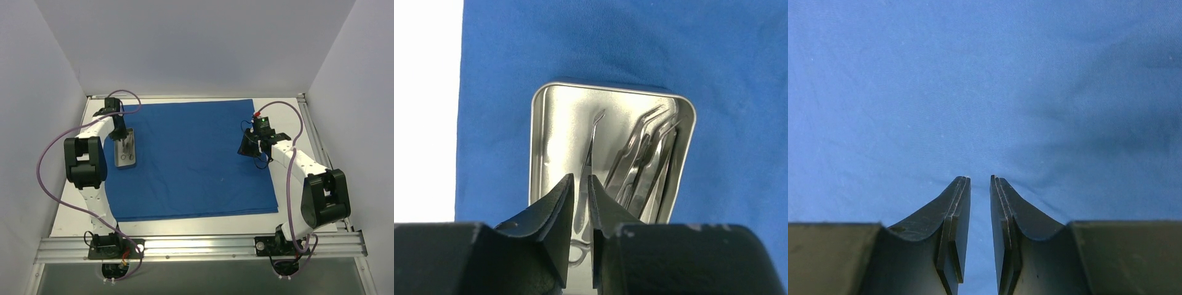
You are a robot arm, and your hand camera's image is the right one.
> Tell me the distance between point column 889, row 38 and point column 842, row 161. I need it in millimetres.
152 mm.
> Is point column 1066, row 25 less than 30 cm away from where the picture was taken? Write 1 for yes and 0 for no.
1
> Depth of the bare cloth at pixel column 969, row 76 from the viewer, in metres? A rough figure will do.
0.21 m.
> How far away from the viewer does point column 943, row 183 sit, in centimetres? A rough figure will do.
24 cm.
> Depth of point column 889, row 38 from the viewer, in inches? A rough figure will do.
9 in.
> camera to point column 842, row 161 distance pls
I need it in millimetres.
288 mm.
